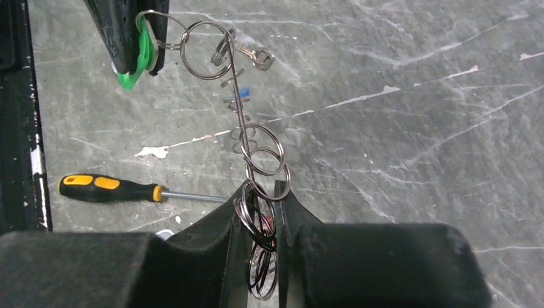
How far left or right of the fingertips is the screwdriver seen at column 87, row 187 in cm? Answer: 19.0 left
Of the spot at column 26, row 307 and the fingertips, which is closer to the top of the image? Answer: The fingertips.
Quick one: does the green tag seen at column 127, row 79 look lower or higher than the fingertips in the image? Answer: Higher.
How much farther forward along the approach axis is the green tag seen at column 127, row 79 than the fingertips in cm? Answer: 2.1
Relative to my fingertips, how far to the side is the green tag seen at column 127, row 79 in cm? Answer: 6.1 left
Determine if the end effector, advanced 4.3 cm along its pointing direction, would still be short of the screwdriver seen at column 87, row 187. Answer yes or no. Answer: Yes.
